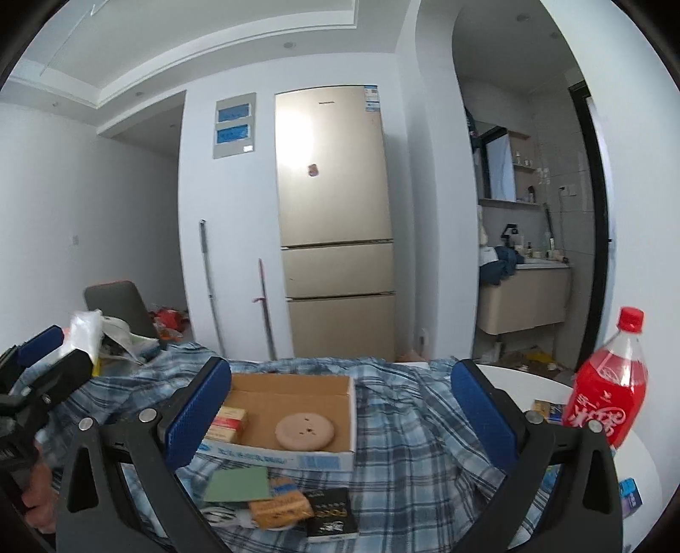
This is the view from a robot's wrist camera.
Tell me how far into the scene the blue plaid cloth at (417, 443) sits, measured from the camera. Around 29.7 cm
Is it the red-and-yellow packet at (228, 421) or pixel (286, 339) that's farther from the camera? Pixel (286, 339)
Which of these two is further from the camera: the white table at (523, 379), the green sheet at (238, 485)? The white table
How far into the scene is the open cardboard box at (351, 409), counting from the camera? Around 35.7 cm
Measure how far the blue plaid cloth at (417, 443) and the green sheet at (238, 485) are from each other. Around 23.5 cm
